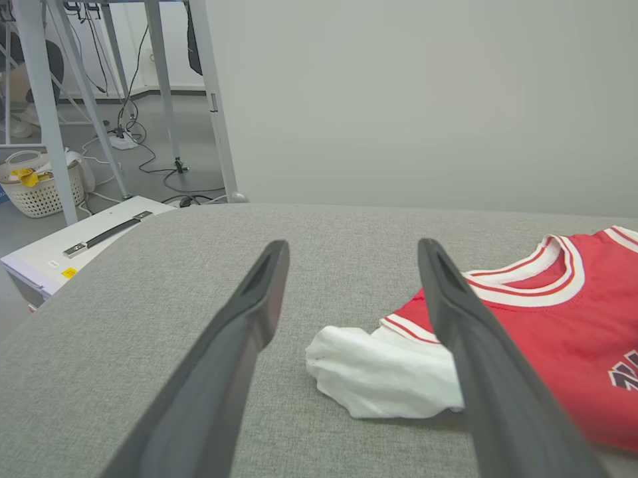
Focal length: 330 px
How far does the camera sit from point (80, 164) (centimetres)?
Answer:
110.2 centimetres
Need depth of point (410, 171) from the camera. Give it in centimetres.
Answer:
59.8 centimetres
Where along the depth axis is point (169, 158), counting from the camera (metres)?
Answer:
1.452 metres
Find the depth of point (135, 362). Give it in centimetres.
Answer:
23.6 centimetres
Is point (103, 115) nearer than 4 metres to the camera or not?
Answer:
Yes
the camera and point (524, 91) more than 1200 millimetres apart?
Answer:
No
